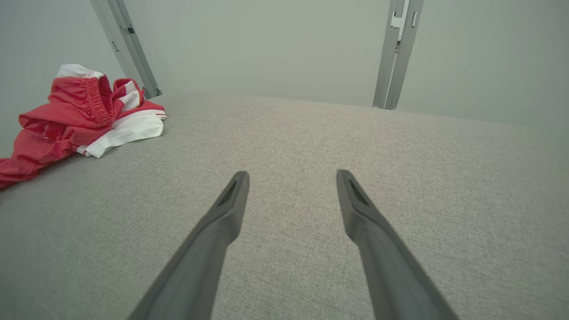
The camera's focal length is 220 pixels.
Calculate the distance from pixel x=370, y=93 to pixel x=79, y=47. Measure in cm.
Around 98.8cm
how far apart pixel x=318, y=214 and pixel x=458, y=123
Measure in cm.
Around 32.7cm
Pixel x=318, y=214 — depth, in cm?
Around 23.2cm
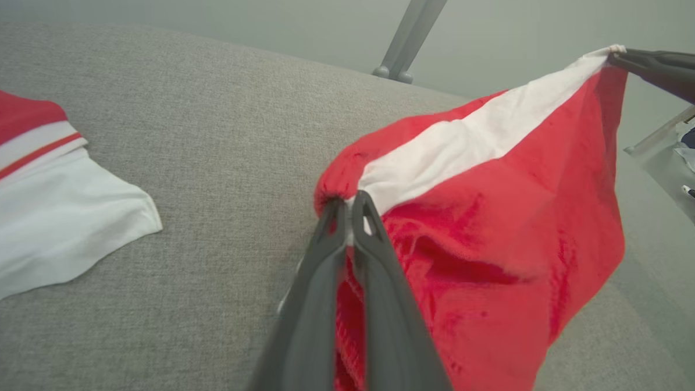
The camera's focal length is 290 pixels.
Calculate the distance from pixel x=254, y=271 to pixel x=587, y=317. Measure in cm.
Around 26.5cm
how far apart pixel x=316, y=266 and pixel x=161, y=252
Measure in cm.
Around 11.6cm
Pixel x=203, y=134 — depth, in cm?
Around 19.9cm
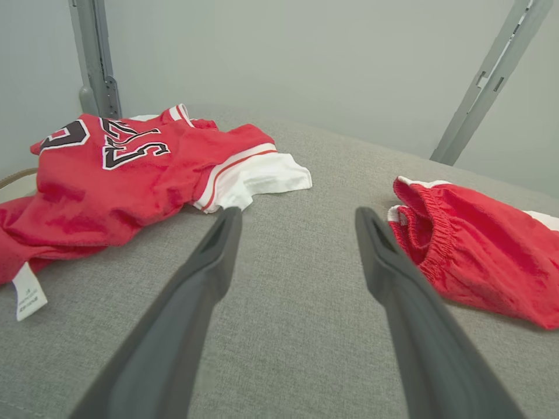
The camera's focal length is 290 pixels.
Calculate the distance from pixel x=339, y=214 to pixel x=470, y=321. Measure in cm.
Around 15.6cm
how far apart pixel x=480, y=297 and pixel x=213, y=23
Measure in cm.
Around 79.9cm
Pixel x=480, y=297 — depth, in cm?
Around 24.0cm
